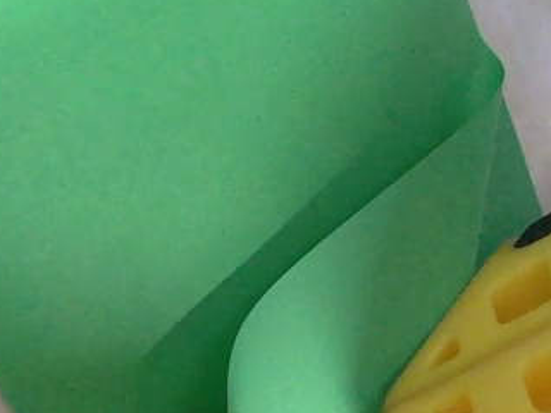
(1) Is the green paper at pixel (114, 59) in front of the spot at (503, 262), as seen from the camera?
Solution: Yep.
(2) Report the depth value at the spot at (33, 157). Answer in metres. Digits only.
Solution: 0.079
(3) Looking at this photo, what's the depth of the spot at (31, 78), in metres? Digits only.
Solution: 0.079
(4) Say the depth of the spot at (321, 117). Answer in metres. Digits only.
Solution: 0.104
(5) So how far away from us is the spot at (477, 319) in this picture, in metres? Digits only.
Solution: 0.103
(6) How far does the green paper at pixel (114, 59) sit from the spot at (33, 157), in metres? Digits only.
Solution: 0.016
(7) Depth of the spot at (279, 308) from the viewer, in metres? Digits only.
Solution: 0.096
(8) Can you measure the spot at (279, 308) to the spot at (477, 319), in metres? Digits only.
Solution: 0.030
